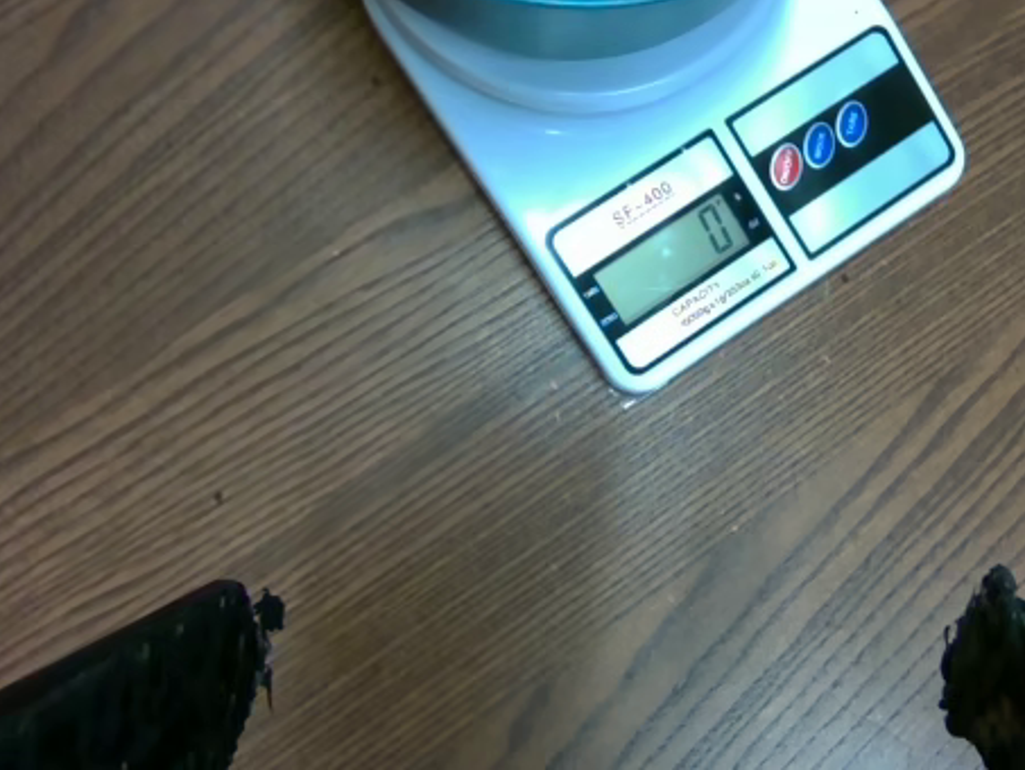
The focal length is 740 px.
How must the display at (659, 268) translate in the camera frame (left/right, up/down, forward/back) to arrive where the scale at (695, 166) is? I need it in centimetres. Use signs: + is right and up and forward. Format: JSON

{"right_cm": 1.2, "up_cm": 3.4, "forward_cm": 0.1}

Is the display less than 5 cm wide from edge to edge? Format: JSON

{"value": true}

